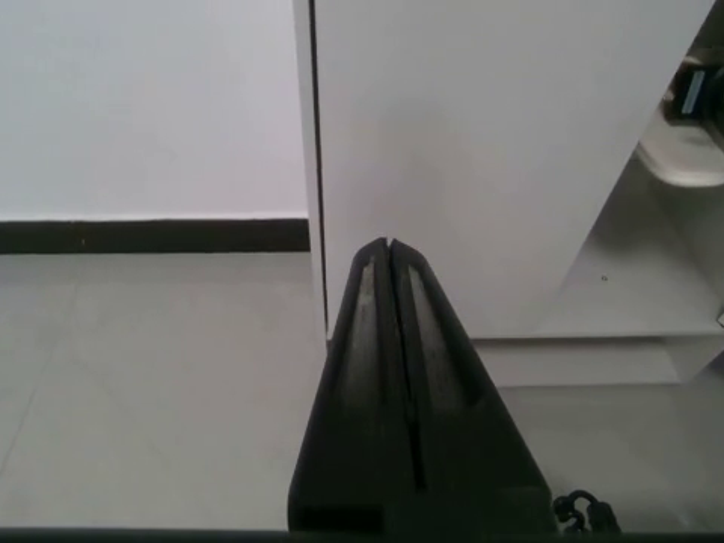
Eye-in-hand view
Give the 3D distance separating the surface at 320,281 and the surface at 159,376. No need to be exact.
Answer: ~310mm
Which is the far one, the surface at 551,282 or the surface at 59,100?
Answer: I'd go with the surface at 59,100.
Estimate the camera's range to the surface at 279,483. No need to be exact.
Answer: Around 537mm.
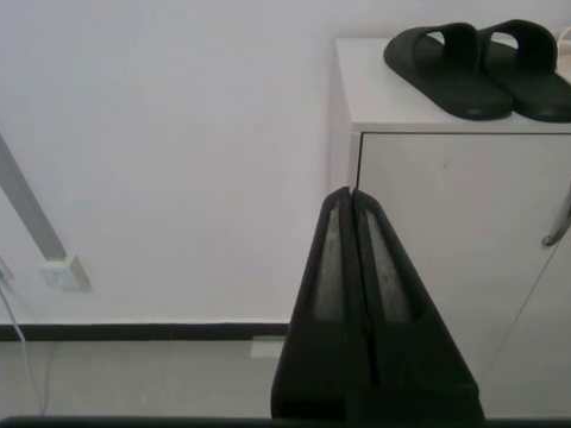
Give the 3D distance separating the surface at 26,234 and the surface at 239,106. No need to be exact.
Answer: ~480mm
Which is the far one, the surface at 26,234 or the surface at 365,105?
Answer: I'd go with the surface at 26,234.
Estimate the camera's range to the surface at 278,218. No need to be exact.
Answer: Around 698mm.
